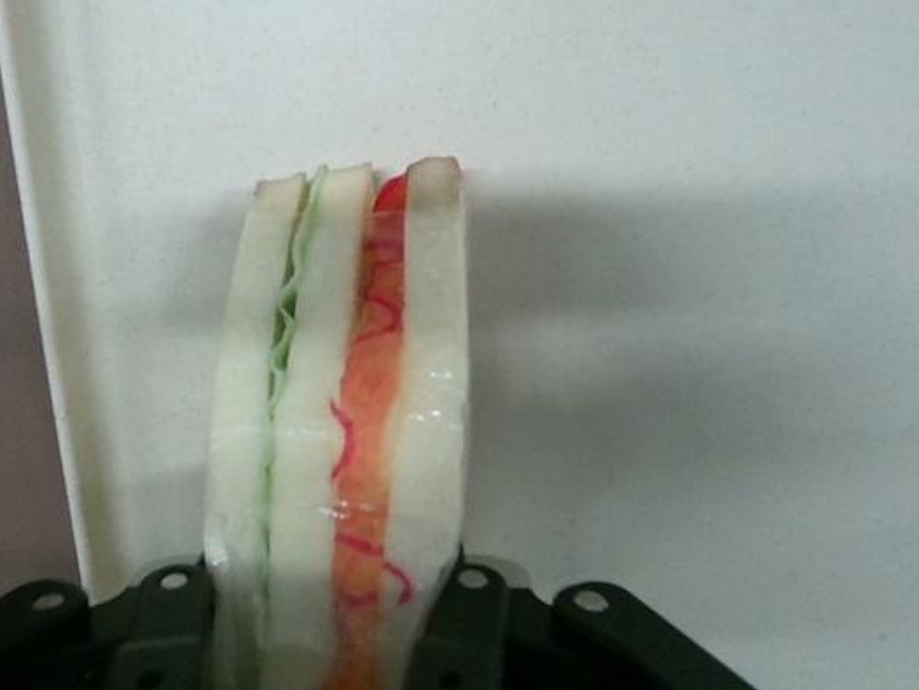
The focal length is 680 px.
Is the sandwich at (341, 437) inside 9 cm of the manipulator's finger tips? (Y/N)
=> Y.
